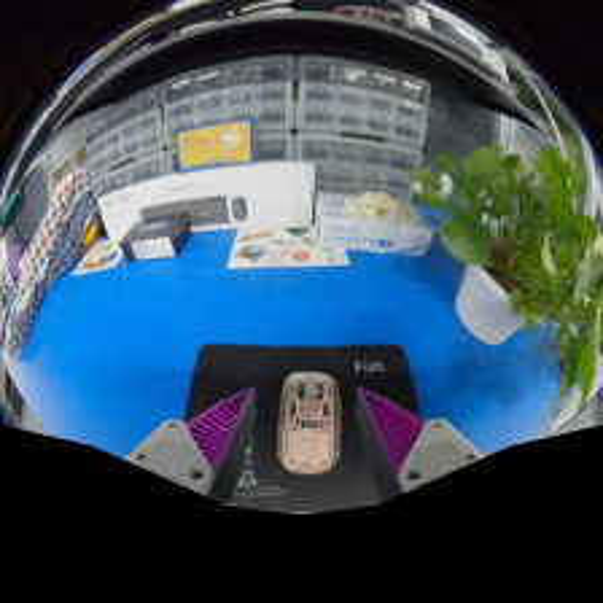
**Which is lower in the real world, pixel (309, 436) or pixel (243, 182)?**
pixel (309, 436)

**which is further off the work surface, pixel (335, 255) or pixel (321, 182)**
pixel (321, 182)

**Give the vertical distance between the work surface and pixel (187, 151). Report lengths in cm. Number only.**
19.1

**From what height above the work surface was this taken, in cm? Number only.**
24.7

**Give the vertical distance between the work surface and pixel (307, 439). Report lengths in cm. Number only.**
1.9

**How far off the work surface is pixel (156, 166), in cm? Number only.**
16.8

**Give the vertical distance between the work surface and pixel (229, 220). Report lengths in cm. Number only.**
2.7

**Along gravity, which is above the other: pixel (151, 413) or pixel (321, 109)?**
pixel (321, 109)

